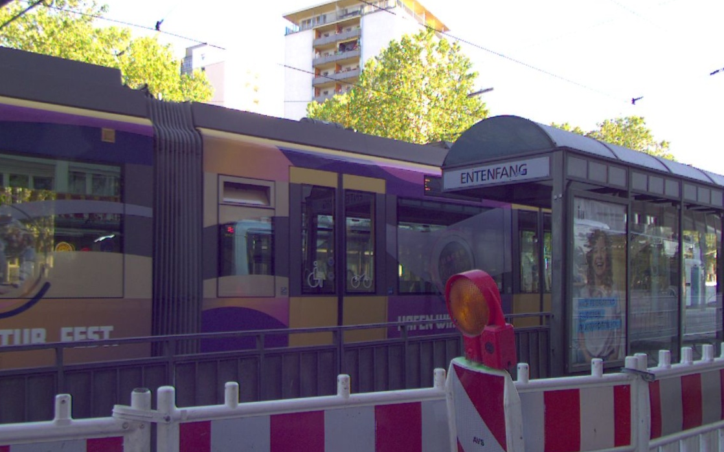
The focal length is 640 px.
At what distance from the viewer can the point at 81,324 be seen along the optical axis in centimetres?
564

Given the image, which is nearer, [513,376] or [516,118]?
[513,376]

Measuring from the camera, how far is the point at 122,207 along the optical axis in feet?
19.8

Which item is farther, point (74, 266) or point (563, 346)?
point (563, 346)

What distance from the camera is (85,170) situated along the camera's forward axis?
578 centimetres

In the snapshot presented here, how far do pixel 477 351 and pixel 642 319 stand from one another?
8.10 metres

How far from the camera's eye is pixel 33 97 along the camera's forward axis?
5.65m

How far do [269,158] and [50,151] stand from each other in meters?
2.43

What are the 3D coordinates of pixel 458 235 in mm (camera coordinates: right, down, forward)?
(1366, 131, 9368)

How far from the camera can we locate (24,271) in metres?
5.33

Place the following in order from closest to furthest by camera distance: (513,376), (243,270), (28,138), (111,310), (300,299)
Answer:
(28,138) → (111,310) → (513,376) → (243,270) → (300,299)

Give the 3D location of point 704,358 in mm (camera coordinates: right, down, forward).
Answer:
(1728, 655, 3433)

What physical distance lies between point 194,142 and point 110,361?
7.53 ft

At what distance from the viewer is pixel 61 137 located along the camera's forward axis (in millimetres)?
5610

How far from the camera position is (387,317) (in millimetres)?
8272

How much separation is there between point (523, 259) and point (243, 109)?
5282 millimetres

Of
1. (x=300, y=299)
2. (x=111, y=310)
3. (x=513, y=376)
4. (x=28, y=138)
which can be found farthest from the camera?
(x=300, y=299)

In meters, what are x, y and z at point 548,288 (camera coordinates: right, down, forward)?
(1.93, 0.64, 6.94)

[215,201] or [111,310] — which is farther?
[215,201]

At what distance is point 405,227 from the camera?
856cm

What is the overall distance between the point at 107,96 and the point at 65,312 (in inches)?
83.8

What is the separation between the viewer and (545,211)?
7003 mm

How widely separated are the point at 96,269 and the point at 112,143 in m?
1.20
